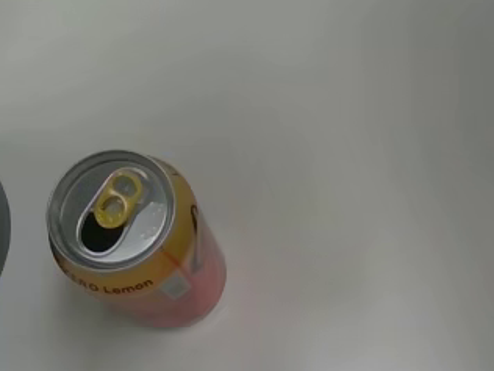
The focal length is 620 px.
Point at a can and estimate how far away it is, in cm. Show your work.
Pixel: (143, 238)
Edges: (66, 275), (199, 212)
Span in pixels = √((199 − 66)² + (275 − 212)²) = 147 px
True span ≈ 6.1 cm
Distance from the camera = focal length × true span ÷ span in pixels = 620 × 6.1 ÷ 147 = 25.7 cm
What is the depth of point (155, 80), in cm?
41.5
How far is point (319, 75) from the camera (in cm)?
41.3
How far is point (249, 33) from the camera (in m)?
0.425
